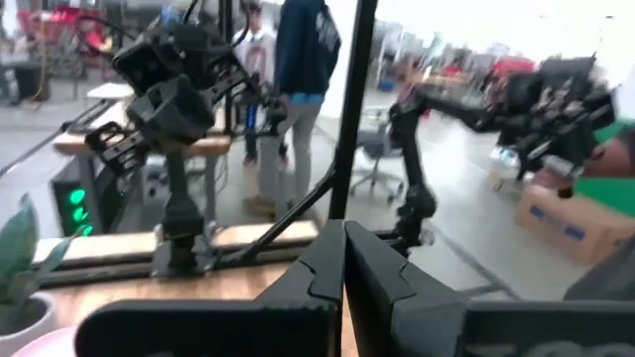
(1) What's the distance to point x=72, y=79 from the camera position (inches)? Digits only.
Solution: 179.6
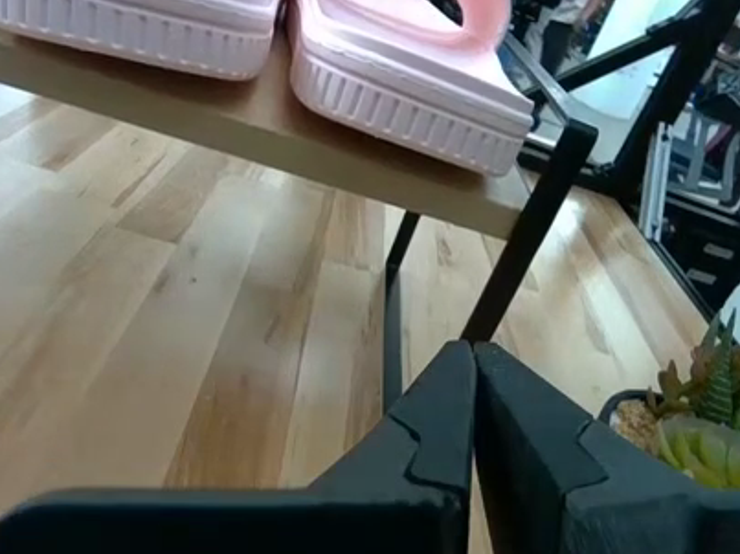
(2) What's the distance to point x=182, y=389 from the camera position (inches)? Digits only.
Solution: 11.1
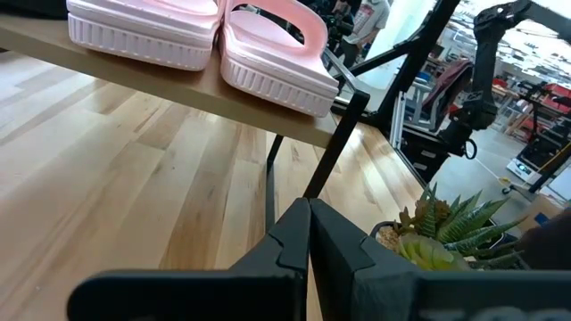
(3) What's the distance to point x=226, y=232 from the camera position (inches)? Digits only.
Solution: 11.3
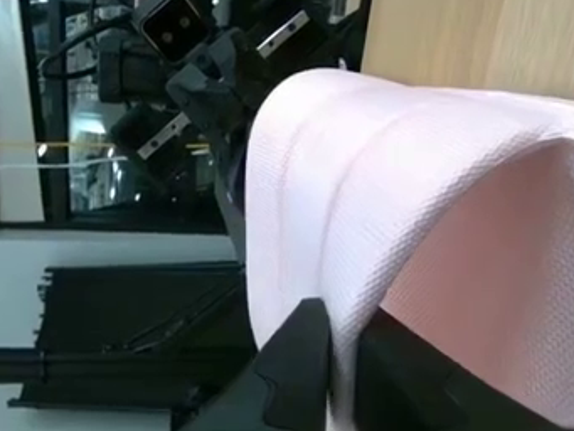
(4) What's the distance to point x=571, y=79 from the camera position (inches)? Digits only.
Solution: 5.0
